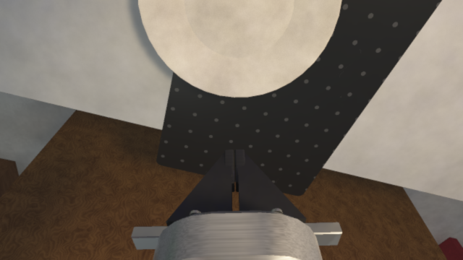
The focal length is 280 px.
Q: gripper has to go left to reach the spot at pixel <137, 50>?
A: Yes
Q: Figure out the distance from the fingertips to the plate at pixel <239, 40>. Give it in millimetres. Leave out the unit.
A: 207
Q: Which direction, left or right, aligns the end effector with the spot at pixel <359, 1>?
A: right
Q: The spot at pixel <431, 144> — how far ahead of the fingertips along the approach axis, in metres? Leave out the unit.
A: 0.204
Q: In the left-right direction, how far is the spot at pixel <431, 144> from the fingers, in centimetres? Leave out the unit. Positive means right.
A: 31.8
